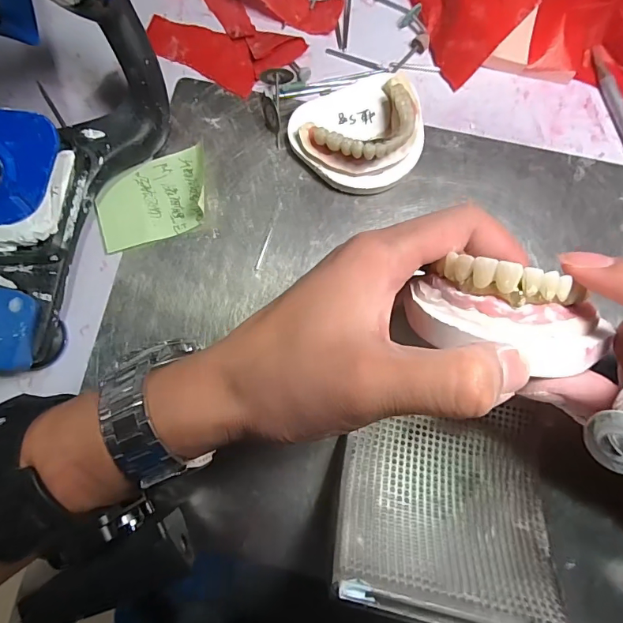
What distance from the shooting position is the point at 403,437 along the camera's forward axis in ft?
0.755

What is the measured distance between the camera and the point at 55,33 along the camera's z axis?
0.906 feet

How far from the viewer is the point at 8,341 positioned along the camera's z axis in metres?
0.207

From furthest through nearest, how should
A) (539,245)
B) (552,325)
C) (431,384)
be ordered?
(539,245), (552,325), (431,384)

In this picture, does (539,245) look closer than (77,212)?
No

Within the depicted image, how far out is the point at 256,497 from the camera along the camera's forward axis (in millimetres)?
235

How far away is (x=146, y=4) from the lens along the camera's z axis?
0.282m

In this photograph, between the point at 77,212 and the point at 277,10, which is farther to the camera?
the point at 277,10

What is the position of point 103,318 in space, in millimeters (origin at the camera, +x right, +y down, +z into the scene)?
(-121, 4, 250)

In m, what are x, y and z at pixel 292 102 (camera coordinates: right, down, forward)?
(-0.012, -0.129, 0.270)

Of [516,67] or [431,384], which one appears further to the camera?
[516,67]

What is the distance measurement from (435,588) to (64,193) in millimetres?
250

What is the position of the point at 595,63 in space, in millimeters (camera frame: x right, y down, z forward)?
(177, -155, 281)

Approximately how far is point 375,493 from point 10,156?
23.2cm

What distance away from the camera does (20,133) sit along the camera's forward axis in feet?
0.642

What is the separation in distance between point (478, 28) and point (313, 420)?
9.74 inches

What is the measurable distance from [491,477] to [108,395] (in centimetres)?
18.4

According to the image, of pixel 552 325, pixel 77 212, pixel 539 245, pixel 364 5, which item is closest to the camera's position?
pixel 552 325

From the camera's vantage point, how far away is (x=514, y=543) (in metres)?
0.205

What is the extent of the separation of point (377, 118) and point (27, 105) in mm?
218

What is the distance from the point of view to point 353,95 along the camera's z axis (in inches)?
10.40

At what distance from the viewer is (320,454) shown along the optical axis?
0.239 m

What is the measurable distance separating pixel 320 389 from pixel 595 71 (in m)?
0.282
